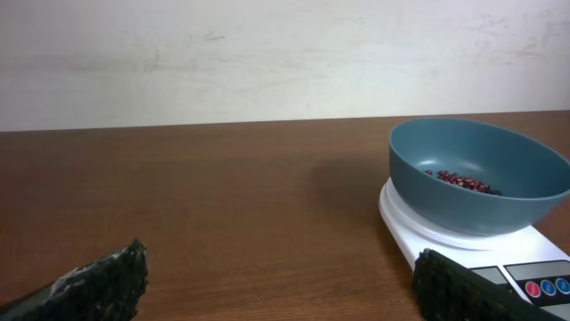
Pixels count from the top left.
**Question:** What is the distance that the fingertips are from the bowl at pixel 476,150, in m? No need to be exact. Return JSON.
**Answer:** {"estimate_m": 0.36}

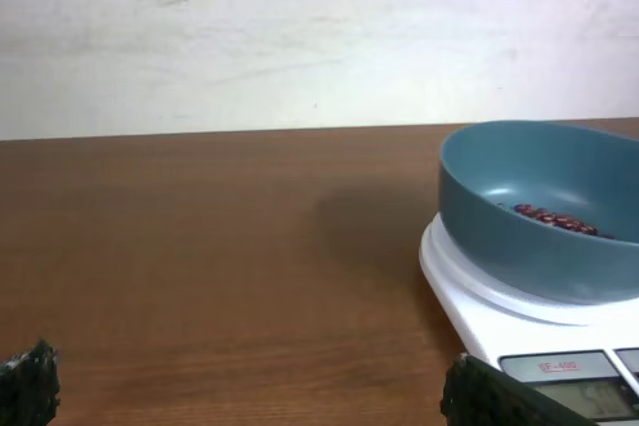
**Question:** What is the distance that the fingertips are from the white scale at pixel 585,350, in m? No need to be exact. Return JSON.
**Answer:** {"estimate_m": 0.26}

